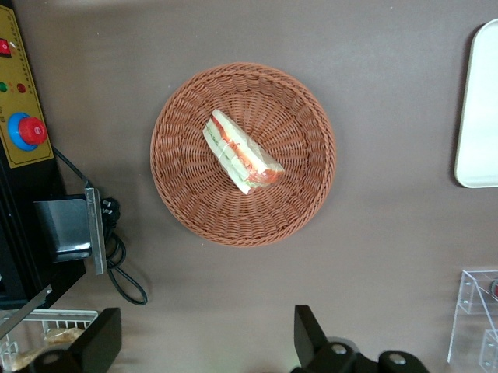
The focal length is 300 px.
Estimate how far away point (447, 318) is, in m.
0.607
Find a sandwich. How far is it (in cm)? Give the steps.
Position in the image: (240, 152)
Endpoints: (224, 168), (251, 138)
Apparent size = sqrt((251 - 224)^2 + (168 - 138)^2) = 40 px
Real size: about 6.0 cm
Depth = focal length * real size / apparent size = 300 * 6.0 / 40 = 45.0 cm
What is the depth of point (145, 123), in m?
0.522
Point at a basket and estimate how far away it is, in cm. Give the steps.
Position in the image: (180, 195)
Endpoints: (150, 155), (335, 155)
Apparent size = 335 - 150 = 185 px
Real size: about 29.3 cm
Depth = focal length * real size / apparent size = 300 * 29.3 / 185 = 47.5 cm
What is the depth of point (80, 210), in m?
0.505
